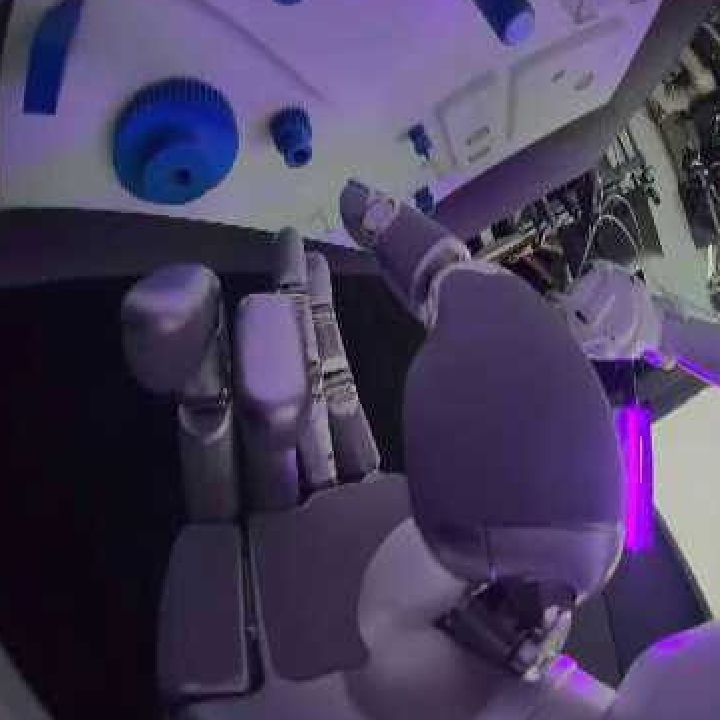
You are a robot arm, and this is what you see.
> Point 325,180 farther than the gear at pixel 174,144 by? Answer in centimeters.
10.9 centimeters.
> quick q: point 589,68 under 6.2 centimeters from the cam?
No.
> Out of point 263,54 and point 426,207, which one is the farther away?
Point 426,207.
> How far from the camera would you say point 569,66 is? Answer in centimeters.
11.5 centimeters.
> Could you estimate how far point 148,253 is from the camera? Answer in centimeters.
16.8 centimeters.
